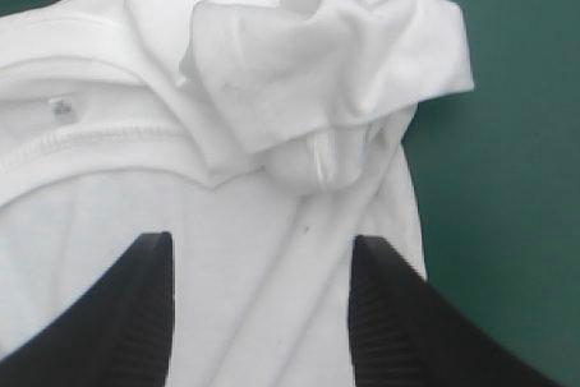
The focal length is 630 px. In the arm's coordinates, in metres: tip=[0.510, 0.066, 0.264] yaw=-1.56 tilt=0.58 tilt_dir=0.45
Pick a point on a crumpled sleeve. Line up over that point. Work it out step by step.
Crumpled sleeve: pixel (332, 54)
Going straight down, the gripper lands at: (357, 243)
Error right in the image ≈ -0.003 m
Error up in the image ≈ 0.075 m
Image right, in the arm's axes = (cos(yaw), sin(yaw)) = (cos(-1.56), sin(-1.56)) = (0.011, -1.000)
Image up, in the arm's axes = (-sin(yaw), cos(yaw)) = (1.000, 0.011)
Move = error right × image right + error up × image up = -0.003 × (0.011, -1.000) + 0.075 × (1.000, 0.011) = (0.075, 0.004) m
Target = tip + move = (0.510, 0.066) + (0.075, 0.004) = (0.585, 0.070) m
Length of the move = √(0.075² + 0.004²) = 0.075 m
Lined up already (within 0.02 m)? 0.075 ≥ 0.02, so no
